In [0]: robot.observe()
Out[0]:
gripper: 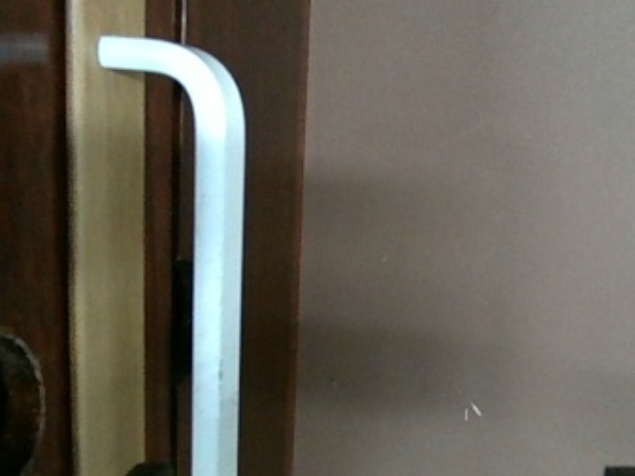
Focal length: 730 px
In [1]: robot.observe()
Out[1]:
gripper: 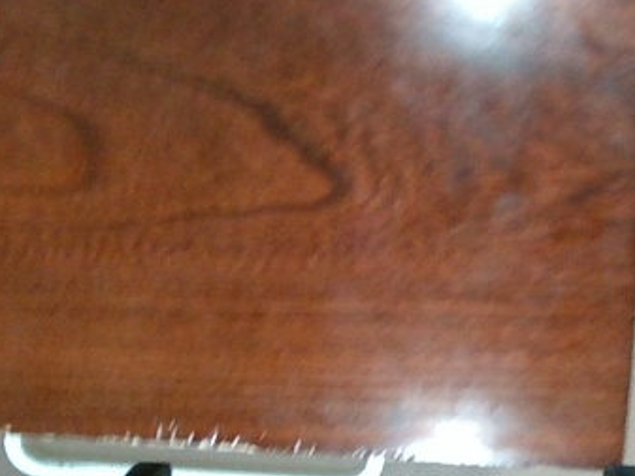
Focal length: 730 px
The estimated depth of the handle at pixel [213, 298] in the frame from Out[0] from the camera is 18cm.
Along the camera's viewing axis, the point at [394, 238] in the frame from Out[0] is 32cm out.
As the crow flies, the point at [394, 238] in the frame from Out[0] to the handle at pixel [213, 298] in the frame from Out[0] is 16cm.
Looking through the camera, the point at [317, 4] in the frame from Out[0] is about 32cm away.
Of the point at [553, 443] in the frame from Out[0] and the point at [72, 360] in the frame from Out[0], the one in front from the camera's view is the point at [72, 360] in the frame from Out[0].
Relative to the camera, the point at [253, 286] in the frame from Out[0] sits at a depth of 29cm.
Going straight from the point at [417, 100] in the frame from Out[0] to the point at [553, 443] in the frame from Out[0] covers 16cm.
